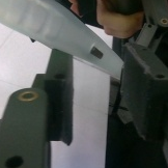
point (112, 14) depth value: 24.3 centimetres.
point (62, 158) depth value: 27.8 centimetres.
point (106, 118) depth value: 34.6 centimetres.
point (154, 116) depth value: 9.1 centimetres.
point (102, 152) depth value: 30.1 centimetres.
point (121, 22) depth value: 23.8 centimetres.
